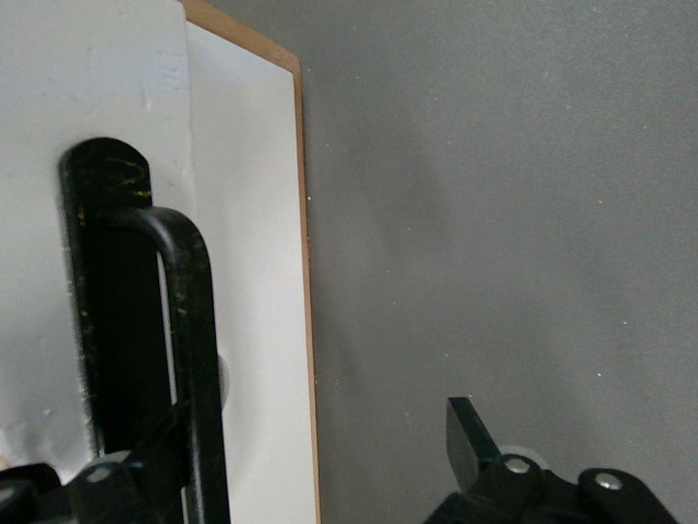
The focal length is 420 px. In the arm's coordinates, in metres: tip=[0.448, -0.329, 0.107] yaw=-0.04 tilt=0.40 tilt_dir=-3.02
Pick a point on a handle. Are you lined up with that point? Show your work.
Handle: at (191, 329)
Where the gripper would land: (406, 336)
Error right in the image ≈ -0.020 m
Error up in the image ≈ 0.050 m
Image right, in the arm's axes = (cos(yaw), sin(yaw)) = (cos(-0.04), sin(-0.04)) = (0.999, -0.040)
Image up, in the arm's axes = (-sin(yaw), cos(yaw)) = (0.040, 0.999)
Move = error right × image right + error up × image up = -0.020 × (0.999, -0.040) + 0.050 × (0.040, 0.999) = (-0.018, 0.051) m
New position = tip + move = (0.448, -0.329) + (-0.018, 0.051) = (0.430, -0.278) m
Length of the move = √((-0.018)² + 0.051²) = 0.054 m
Lined up (within 0.02 m)? 0.054 ≥ 0.02, so no
